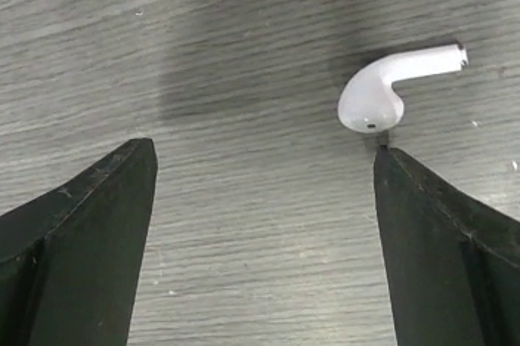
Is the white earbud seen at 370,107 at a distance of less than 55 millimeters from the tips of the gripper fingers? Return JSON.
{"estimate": true}
